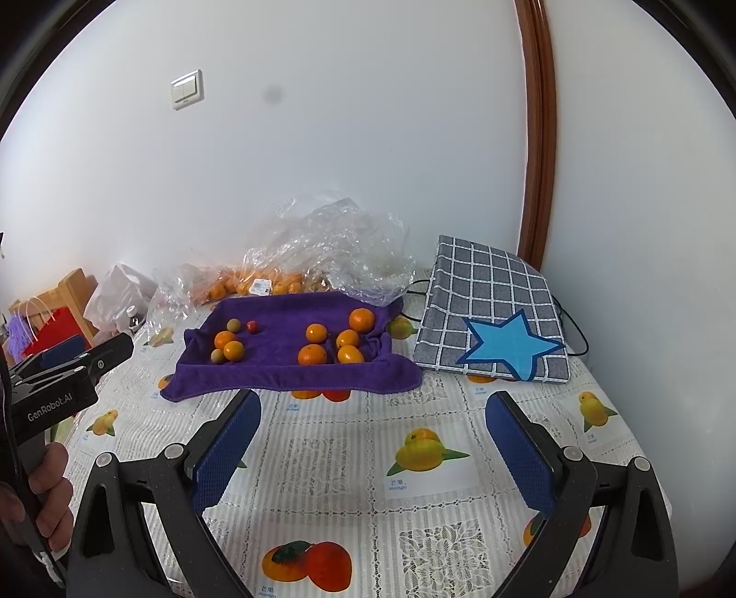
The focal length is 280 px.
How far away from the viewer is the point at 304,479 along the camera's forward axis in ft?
0.84

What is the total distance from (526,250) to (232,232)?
74.5cm

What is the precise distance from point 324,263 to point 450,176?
345 mm

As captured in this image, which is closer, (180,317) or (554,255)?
(180,317)

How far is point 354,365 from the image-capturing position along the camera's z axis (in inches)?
14.15

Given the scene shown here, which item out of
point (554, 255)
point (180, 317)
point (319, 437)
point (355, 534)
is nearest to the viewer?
point (355, 534)

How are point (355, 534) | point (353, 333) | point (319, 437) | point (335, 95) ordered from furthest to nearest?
point (335, 95) → point (353, 333) → point (319, 437) → point (355, 534)

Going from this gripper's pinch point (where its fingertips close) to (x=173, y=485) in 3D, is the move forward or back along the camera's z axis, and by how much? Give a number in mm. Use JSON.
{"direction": "back", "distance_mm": 79}

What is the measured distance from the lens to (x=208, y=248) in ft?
2.13

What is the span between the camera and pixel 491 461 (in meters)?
0.26

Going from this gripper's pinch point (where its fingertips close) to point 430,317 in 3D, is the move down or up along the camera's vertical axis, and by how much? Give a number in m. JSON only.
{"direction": "up", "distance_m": 0.029}

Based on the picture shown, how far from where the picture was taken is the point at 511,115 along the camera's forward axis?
47.6 cm

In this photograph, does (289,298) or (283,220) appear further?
(283,220)

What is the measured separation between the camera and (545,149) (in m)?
0.47

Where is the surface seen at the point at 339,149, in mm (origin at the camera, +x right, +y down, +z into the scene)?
(-73, -354, 538)

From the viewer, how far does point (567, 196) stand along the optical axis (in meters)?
0.47

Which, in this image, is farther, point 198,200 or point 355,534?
point 198,200

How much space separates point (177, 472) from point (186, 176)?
0.74 m

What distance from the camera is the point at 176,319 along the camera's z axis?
1.677ft

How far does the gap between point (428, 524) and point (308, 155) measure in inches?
26.19

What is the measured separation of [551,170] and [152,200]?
1.01 metres

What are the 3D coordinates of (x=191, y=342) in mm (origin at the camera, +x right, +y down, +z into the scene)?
(-312, 49, 411)

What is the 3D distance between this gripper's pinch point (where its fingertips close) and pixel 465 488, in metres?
0.20

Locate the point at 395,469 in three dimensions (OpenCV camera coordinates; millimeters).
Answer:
(23, 164, 265)

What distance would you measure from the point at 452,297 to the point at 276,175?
1.524 ft

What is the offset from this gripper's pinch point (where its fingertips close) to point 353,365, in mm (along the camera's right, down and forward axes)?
(-27, 31, 230)

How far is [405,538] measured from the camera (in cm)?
19.9
